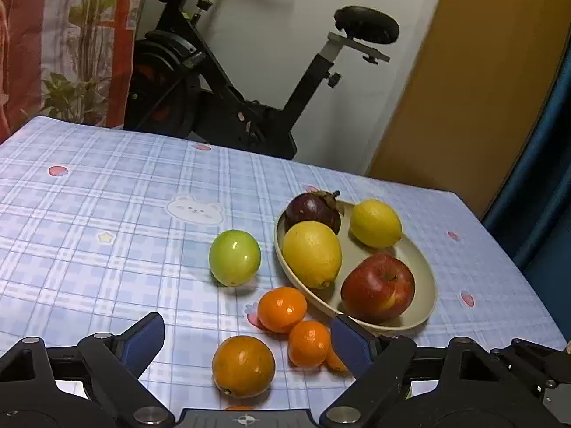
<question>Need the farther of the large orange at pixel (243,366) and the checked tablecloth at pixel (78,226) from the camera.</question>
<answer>the checked tablecloth</answer>
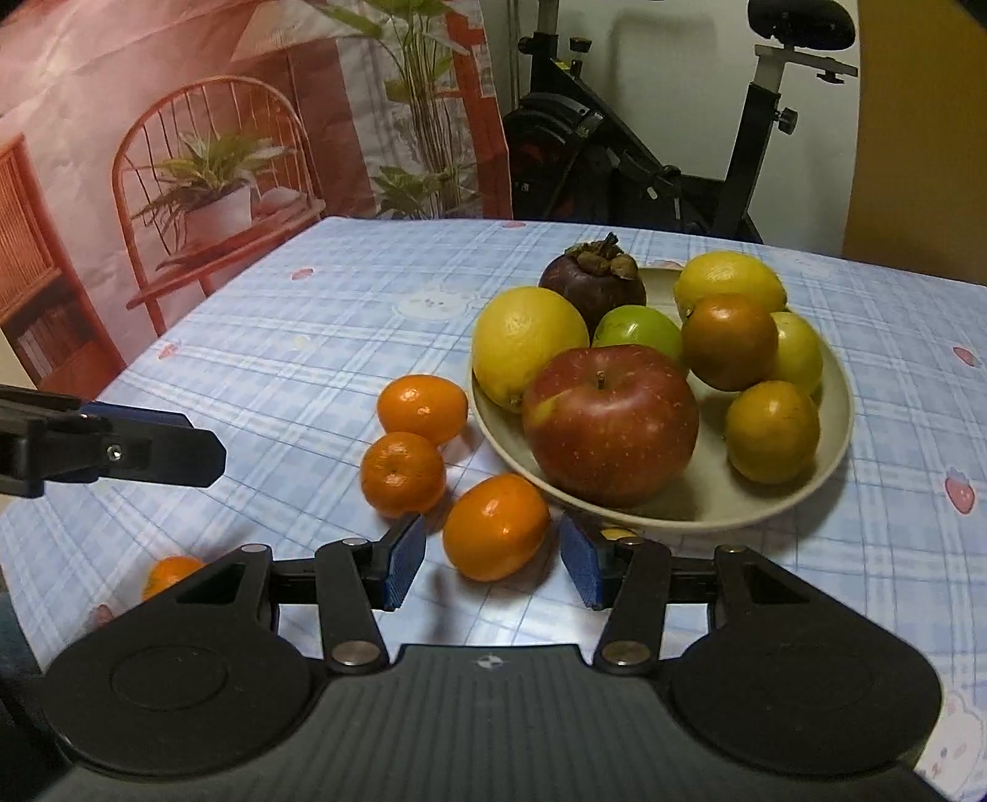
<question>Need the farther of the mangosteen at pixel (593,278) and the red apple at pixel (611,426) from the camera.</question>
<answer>the mangosteen</answer>
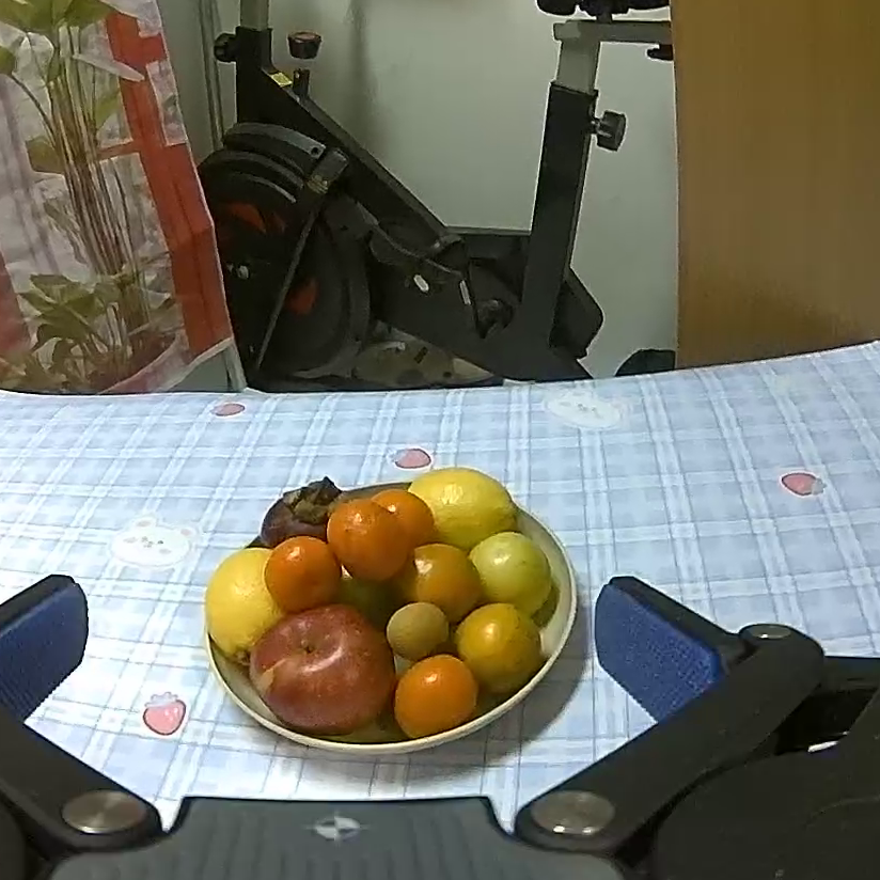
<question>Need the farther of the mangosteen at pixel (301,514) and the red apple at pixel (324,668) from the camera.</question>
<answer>the mangosteen</answer>
